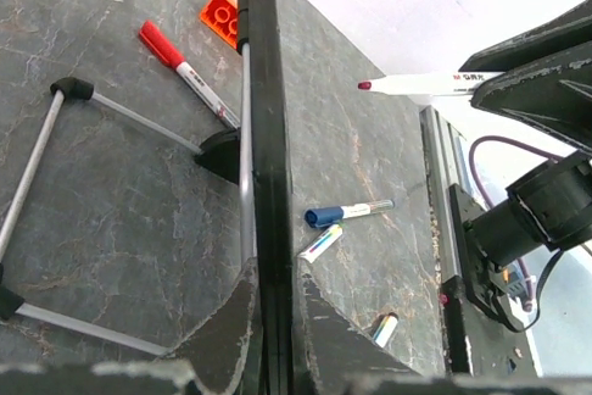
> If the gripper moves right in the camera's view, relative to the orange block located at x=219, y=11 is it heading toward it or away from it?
away from it
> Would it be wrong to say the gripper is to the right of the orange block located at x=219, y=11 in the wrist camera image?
no
